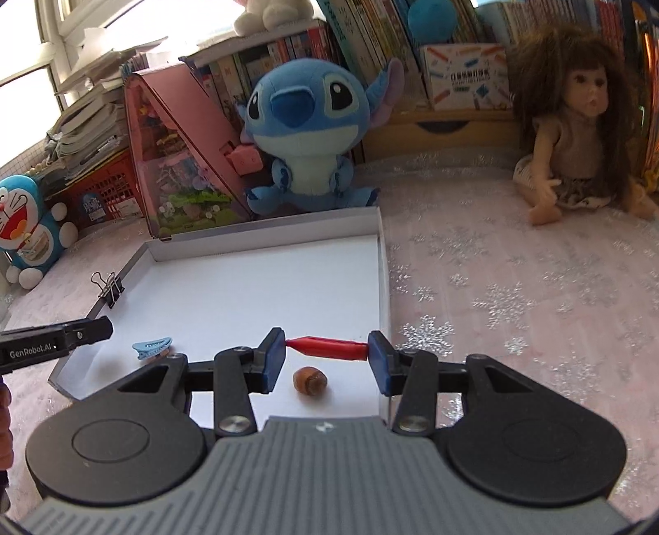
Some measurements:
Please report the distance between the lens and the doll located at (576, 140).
Roughly 248 mm.
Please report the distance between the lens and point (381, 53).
Roughly 383 mm.
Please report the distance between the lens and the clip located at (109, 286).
Roughly 290 mm.
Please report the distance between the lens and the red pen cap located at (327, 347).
Roughly 134 mm.
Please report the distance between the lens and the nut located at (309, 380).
Roughly 182 mm.
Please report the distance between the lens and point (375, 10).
Roughly 338 mm.
